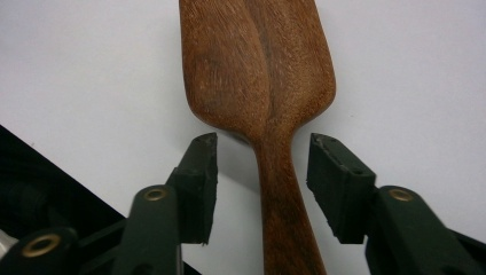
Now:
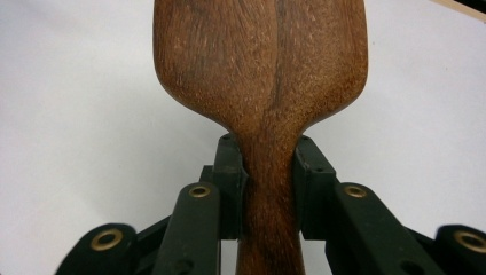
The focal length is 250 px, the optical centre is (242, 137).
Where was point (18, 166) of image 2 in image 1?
[47, 82]
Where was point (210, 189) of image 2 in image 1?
on the gripper
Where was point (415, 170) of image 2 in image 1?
[432, 34]
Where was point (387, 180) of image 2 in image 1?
[402, 47]
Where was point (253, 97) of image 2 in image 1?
moved
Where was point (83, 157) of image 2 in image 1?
[100, 67]
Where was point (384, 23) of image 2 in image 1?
out of view
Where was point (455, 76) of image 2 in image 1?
out of view
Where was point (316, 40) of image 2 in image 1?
moved
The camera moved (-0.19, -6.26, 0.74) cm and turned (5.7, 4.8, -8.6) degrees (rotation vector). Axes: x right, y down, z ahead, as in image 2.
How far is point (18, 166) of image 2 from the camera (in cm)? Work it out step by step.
In image 1: (47, 82)
Lens distortion: small
With the camera's turn undone = (47, 82) rotated by (-5.7, -4.8, 8.6) degrees = (26, 73)
Disparity in y = 73 - 166 = -93 px
Pixels from centre = 73 - 137 = -64 px
Depth = (focal length * move down - pixels from centre * move ahead) / disparity = (250 * (-6.26) - (-64) * 0.74) / (-93) = (-1565 - (-47.36)) / (-93) = -1517.64 / (-93) = 16.3 cm
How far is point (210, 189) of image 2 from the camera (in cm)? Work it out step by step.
In image 1: it moves with the camera, so can't triangulate
Depth by eye ≈ 6.9 cm
